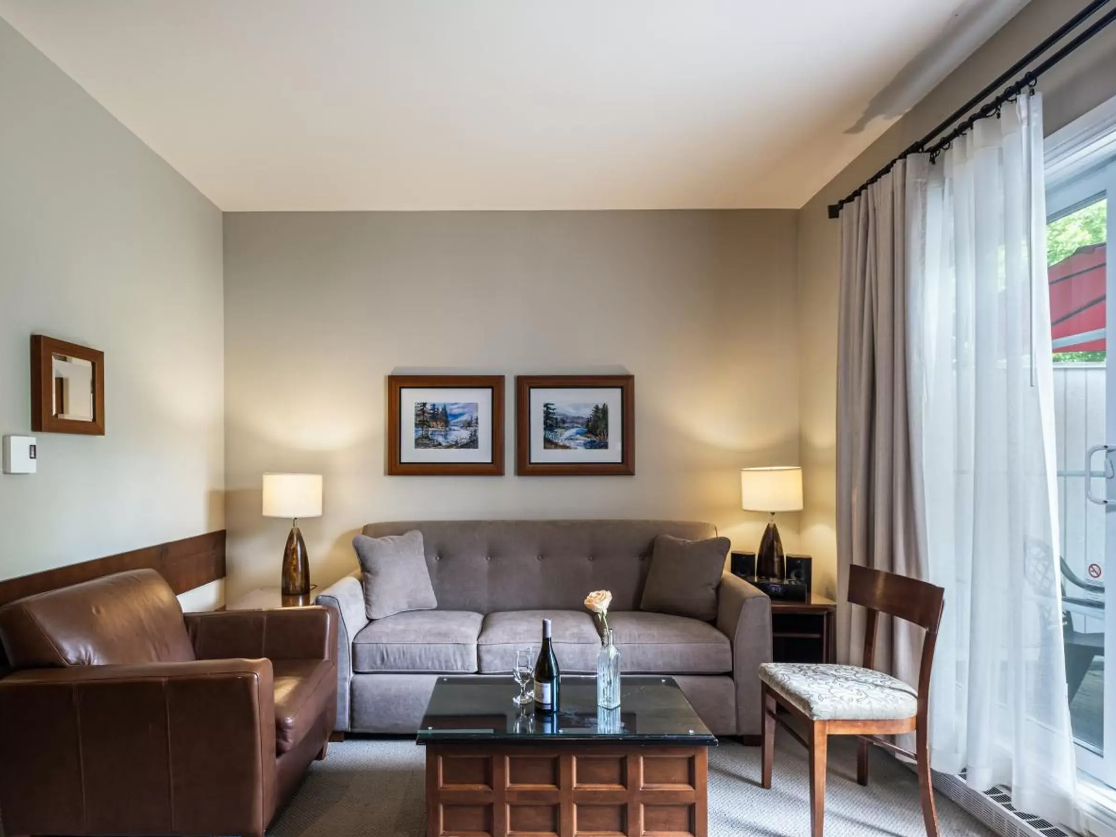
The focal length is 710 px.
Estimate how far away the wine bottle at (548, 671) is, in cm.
240.0
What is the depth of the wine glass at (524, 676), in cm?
275.6
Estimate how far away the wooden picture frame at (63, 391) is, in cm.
263.9
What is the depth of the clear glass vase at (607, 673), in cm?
242.6
